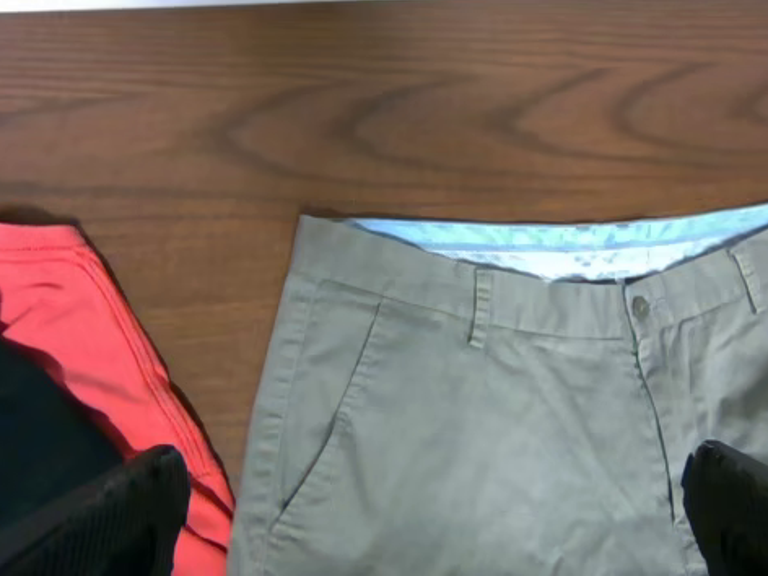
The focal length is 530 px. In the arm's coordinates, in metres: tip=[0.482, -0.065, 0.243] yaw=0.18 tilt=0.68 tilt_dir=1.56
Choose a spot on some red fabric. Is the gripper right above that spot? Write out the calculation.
Red fabric: pixel (49, 300)
Going straight down, the gripper lands at: (377, 415)
Error right in the image ≈ -0.196 m
Error up in the image ≈ 0.064 m
Image right, in the arm's axes = (cos(yaw), sin(yaw)) = (cos(0.18), sin(0.18)) = (0.984, 0.179)
Image up, in the arm's axes = (-sin(yaw), cos(yaw)) = (-0.179, 0.984)
Move = error right × image right + error up × image up = -0.196 × (0.984, 0.179) + 0.064 × (-0.179, 0.984) = (-0.204, 0.028) m
New position = tip + move = (0.482, -0.065) + (-0.204, 0.028) = (0.278, -0.037) m
Distance to move = √((-0.204)² + 0.028²) = 0.206 m
Lined up (within 0.02 m)? 0.206 ≥ 0.02, so no
